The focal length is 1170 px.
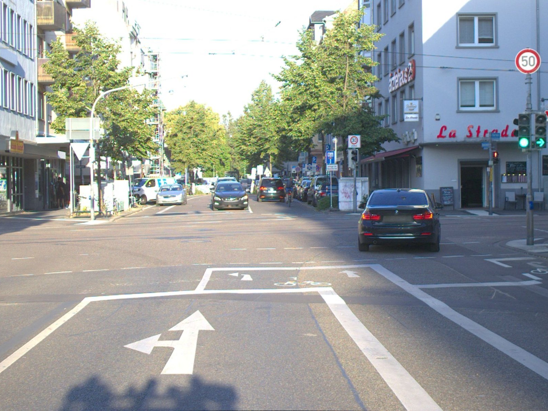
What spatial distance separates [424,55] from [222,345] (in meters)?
49.6

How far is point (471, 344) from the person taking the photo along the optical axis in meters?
11.5

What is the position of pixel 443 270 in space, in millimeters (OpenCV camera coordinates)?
(2972, 1135, 20555)

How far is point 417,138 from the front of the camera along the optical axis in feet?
203

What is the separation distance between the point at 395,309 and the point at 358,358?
4.17m

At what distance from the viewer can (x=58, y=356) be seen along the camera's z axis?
10.6 m

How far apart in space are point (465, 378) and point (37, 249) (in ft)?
59.7

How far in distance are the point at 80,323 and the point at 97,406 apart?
516 centimetres

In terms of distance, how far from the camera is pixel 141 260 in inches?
894

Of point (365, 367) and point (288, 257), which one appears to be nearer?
point (365, 367)

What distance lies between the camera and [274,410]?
25.8 feet

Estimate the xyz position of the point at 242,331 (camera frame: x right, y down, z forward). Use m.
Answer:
(-0.32, 1.29, 12.08)

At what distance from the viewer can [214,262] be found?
21.6 metres

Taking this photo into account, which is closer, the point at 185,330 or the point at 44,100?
the point at 185,330

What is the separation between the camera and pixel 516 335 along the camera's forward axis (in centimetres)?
1220

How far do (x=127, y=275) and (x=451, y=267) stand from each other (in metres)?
5.92

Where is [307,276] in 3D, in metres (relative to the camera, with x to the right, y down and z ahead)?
(0.54, 1.16, 19.20)

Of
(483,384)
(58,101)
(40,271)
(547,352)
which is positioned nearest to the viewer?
(483,384)

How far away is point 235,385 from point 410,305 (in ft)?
21.4

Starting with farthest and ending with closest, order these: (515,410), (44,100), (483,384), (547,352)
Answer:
(44,100) → (547,352) → (483,384) → (515,410)

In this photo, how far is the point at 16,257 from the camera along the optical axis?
24050 mm

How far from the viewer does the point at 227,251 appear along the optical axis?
2455cm

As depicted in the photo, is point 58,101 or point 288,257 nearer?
point 288,257
